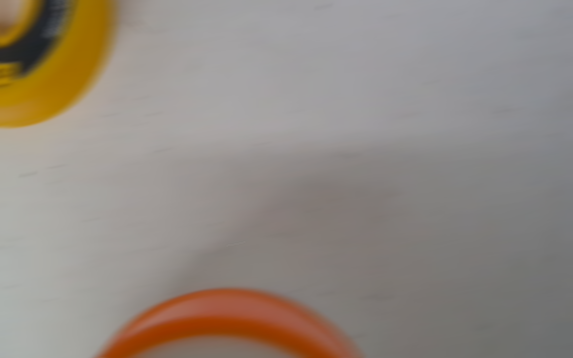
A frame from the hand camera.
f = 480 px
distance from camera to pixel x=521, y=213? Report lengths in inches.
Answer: Approx. 5.3 inches
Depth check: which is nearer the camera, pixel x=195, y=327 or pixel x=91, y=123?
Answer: Pixel x=195, y=327
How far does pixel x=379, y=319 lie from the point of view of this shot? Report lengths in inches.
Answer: Approx. 5.0 inches
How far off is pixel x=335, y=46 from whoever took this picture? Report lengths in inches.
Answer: Approx. 5.2 inches
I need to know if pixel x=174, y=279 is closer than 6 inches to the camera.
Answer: Yes
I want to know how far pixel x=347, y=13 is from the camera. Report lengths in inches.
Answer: Approx. 5.3 inches
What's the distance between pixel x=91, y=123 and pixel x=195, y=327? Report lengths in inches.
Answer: Approx. 3.1 inches
